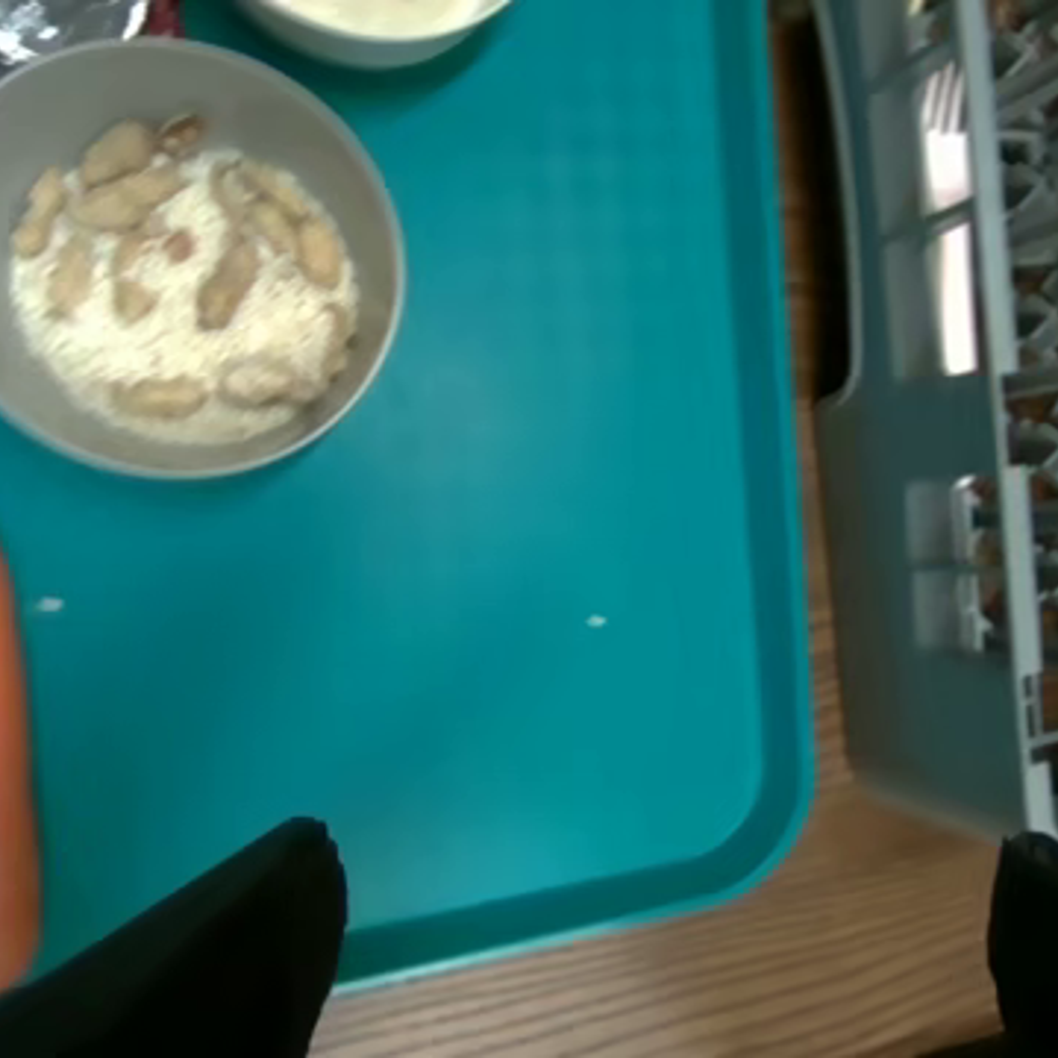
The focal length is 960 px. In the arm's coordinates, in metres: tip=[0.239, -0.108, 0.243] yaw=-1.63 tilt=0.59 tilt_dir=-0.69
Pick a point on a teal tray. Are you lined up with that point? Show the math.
Teal tray: pixel (436, 636)
Going straight down, the gripper lands at: (398, 635)
Error right in the picture ≈ 0.013 m
Error up in the picture ≈ -0.001 m
Picture right, in the arm's axes = (cos(yaw), sin(yaw)) = (cos(-1.63), sin(-1.63)) = (-0.059, -0.998)
Picture up, in the arm's axes = (-sin(yaw), cos(yaw)) = (0.998, -0.059)
Move = error right × picture right + error up × picture up = 0.013 × (-0.059, -0.998) + (-0.001) × (0.998, -0.059) = (-0.002, -0.013) m
New position = tip + move = (0.239, -0.108) + (-0.002, -0.013) = (0.237, -0.121) m
Length of the move = √((-0.002)² + (-0.013)²) = 0.013 m
Lined up (within 0.02 m)? 0.013 < 0.02, so yes
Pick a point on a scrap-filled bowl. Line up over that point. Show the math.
Scrap-filled bowl: pixel (95, 86)
Going straight down, the gripper lands at: (398, 635)
Error right in the picture ≈ -0.089 m
Error up in the picture ≈ 0.158 m
Picture right, in the arm's axes = (cos(yaw), sin(yaw)) = (cos(-1.63), sin(-1.63)) = (-0.059, -0.998)
Picture up, in the arm's axes = (-sin(yaw), cos(yaw)) = (0.998, -0.059)
Move = error right × picture right + error up × picture up = -0.089 × (-0.059, -0.998) + 0.158 × (0.998, -0.059) = (0.163, 0.080) m
New position = tip + move = (0.239, -0.108) + (0.163, 0.080) = (0.402, -0.028) m
Length of the move = √(0.163² + 0.080²) = 0.182 m
Already lined up (within 0.02 m)? 0.182 ≥ 0.02, so no
